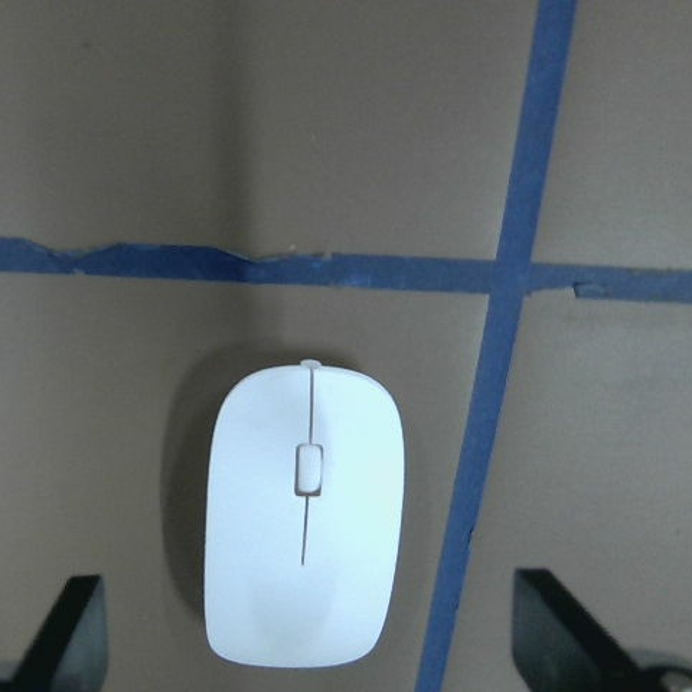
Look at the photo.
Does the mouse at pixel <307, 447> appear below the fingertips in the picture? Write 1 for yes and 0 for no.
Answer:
0
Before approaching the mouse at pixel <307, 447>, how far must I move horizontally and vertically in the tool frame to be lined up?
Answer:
0.2 centimeters to the right / 2.9 centimeters up
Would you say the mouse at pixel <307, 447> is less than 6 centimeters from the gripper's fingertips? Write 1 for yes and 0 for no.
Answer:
1
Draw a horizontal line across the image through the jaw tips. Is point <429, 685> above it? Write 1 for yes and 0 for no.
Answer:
0
